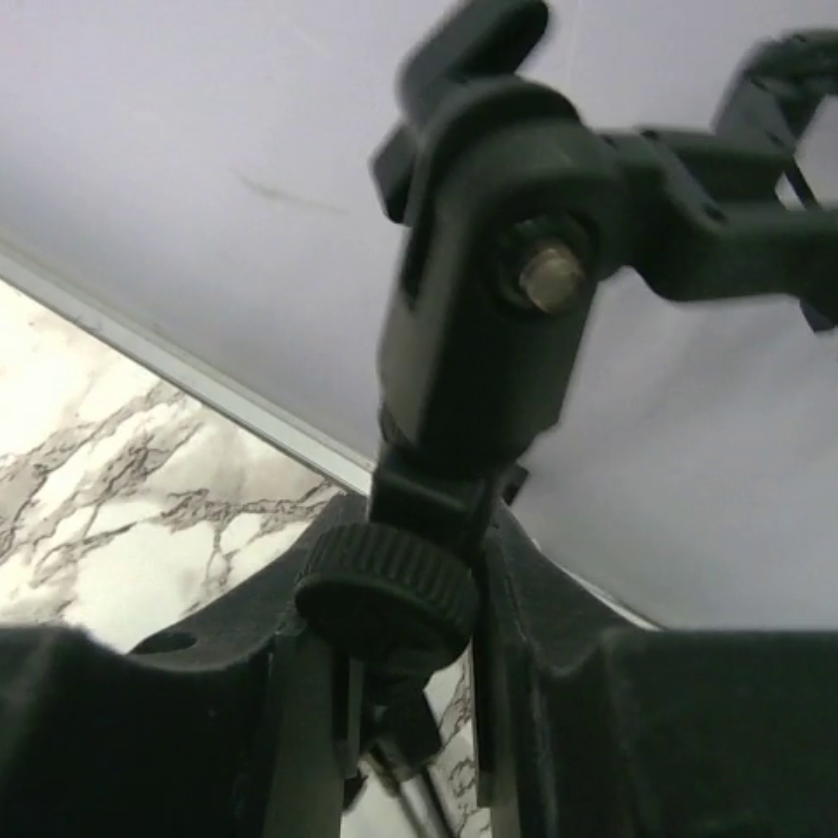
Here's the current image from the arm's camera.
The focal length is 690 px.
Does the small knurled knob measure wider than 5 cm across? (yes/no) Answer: No
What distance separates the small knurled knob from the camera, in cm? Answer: 9.1
